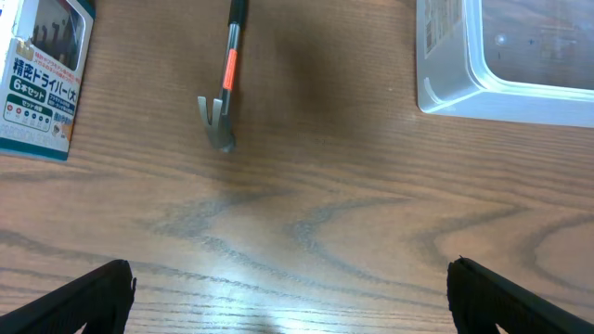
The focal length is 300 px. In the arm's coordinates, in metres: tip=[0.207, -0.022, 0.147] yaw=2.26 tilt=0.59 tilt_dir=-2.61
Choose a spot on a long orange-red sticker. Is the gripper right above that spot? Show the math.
Long orange-red sticker: pixel (232, 61)
Going straight down, the gripper lands at: (277, 231)
Gap right in the picture ≈ -0.040 m
Gap up in the picture ≈ 0.134 m
Picture right, in the arm's axes = (cos(yaw), sin(yaw)) = (cos(2.26), sin(2.26)) = (-0.636, 0.772)
Picture up, in the arm's axes = (-sin(yaw), cos(yaw)) = (-0.772, -0.636)
Move = gap right * picture right + gap up * picture up = -0.040 * (-0.636, 0.772) + 0.134 * (-0.772, -0.636) = (-0.078, -0.116) m
New position = tip + move = (0.207, -0.022) + (-0.078, -0.116) = (0.129, -0.138) m
Length of the move = sqrt((-0.078)^2 + (-0.116)^2) = 0.140 m
Lined up (within 0.02 m)? 0.140 >= 0.02, so no
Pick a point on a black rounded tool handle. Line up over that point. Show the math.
Black rounded tool handle: pixel (238, 14)
Going straight down, the gripper lands at: (277, 231)
Gap right in the picture ≈ -0.039 m
Gap up in the picture ≈ 0.181 m
Picture right, in the arm's axes = (cos(yaw), sin(yaw)) = (cos(2.26), sin(2.26)) = (-0.636, 0.772)
Picture up, in the arm's axes = (-sin(yaw), cos(yaw)) = (-0.772, -0.636)
Move = gap right * picture right + gap up * picture up = -0.039 * (-0.636, 0.772) + 0.181 * (-0.772, -0.636) = (-0.115, -0.145) m
New position = tip + move = (0.207, -0.022) + (-0.115, -0.145) = (0.092, -0.167) m
Length of the move = sqrt((-0.115)^2 + (-0.145)^2) = 0.185 m
Already lined up (within 0.02 m)? 0.185 >= 0.02, so no
